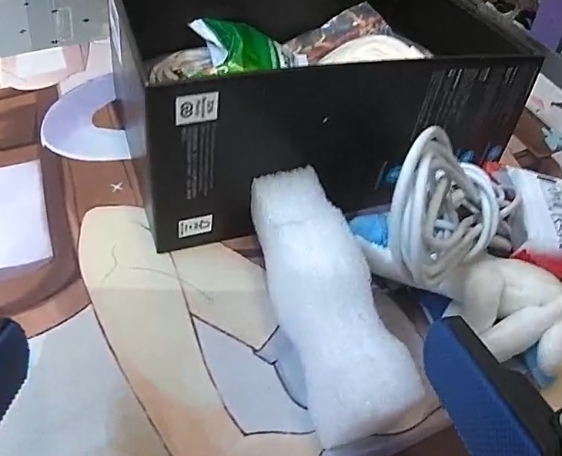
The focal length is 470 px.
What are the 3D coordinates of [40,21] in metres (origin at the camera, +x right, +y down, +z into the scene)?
(-0.190, -0.163, 0.315)

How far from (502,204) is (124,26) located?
0.536ft

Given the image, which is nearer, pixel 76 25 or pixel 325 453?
pixel 325 453

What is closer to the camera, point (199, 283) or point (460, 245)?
point (460, 245)

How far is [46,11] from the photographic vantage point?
1.085 ft

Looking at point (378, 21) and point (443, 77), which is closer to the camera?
point (443, 77)

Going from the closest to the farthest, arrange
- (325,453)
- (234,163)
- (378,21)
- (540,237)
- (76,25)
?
1. (325,453)
2. (234,163)
3. (540,237)
4. (378,21)
5. (76,25)

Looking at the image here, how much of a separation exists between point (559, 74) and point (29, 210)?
425 millimetres

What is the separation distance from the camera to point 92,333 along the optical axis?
0.492 ft

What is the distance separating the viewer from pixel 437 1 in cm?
23.0

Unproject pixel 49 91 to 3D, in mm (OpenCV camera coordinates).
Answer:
(-131, -77, 239)

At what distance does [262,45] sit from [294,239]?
11.7cm

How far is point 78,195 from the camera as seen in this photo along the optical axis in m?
0.190

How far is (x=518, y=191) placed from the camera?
0.195 metres

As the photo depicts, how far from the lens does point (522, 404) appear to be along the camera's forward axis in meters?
0.076

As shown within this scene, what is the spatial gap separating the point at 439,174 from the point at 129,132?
0.126 m

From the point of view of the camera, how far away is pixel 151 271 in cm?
17.0

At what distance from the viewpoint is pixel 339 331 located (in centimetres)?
12.8

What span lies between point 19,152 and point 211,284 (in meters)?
0.120

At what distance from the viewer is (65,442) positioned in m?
0.123

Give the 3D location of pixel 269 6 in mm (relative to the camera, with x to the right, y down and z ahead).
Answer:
(-5, -120, 237)

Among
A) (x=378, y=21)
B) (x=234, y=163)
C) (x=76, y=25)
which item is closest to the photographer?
(x=234, y=163)

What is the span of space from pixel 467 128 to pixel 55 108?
20.9 centimetres
